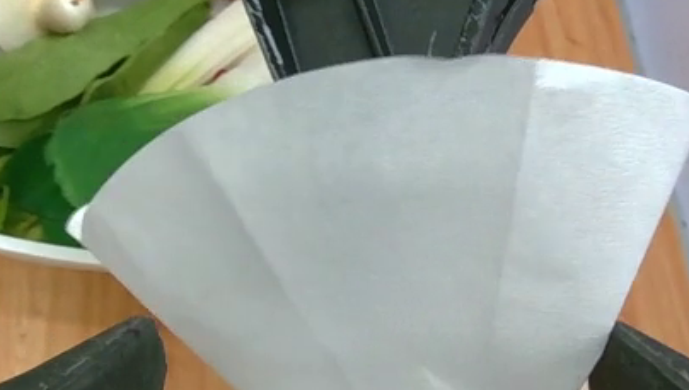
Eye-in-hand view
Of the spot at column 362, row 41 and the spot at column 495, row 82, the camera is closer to the spot at column 495, row 82.
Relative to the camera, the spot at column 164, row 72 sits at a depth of 558 mm.
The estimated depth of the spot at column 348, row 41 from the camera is 167 mm.
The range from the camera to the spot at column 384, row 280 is 133 mm.
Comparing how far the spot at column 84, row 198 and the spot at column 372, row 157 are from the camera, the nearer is the spot at column 372, row 157.
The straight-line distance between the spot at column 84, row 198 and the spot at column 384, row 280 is 326 mm.
